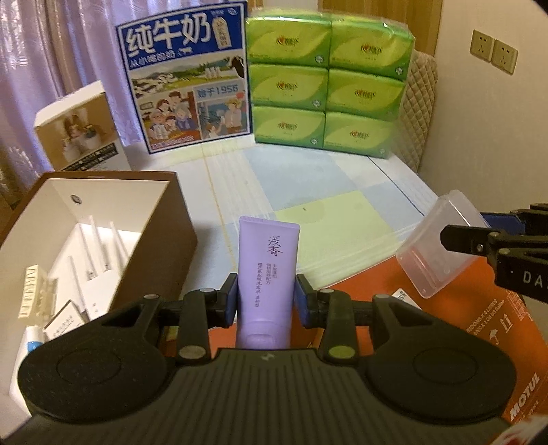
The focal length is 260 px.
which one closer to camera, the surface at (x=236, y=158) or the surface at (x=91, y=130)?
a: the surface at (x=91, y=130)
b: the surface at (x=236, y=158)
a
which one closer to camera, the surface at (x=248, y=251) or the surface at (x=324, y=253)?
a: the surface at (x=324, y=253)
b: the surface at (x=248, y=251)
b
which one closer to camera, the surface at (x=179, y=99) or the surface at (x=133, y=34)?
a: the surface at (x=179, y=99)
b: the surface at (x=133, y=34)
b
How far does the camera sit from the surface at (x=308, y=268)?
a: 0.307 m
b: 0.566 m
a
